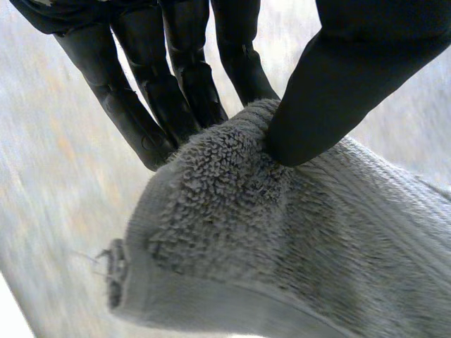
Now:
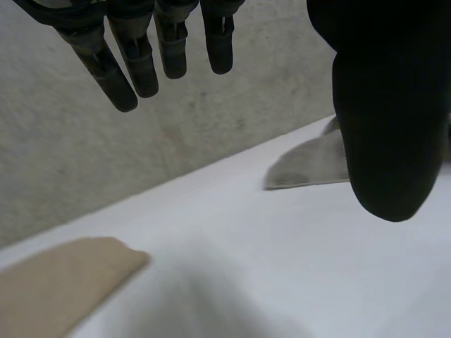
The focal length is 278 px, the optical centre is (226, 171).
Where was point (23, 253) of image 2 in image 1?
out of view
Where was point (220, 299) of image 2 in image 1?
out of view
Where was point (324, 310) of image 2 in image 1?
out of view
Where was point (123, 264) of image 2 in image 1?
out of view
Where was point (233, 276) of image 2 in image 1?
out of view
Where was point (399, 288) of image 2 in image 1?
out of view
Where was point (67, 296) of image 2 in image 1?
out of view
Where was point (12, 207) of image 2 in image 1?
out of view
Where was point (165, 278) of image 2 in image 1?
out of view
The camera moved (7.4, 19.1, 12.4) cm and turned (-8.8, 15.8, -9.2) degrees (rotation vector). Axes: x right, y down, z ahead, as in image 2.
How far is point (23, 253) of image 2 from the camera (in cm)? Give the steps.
In image 1: out of view, so can't triangulate
Estimated depth: about 47.5 cm
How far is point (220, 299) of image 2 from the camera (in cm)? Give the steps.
In image 1: out of view, so can't triangulate
Estimated depth: about 20.0 cm
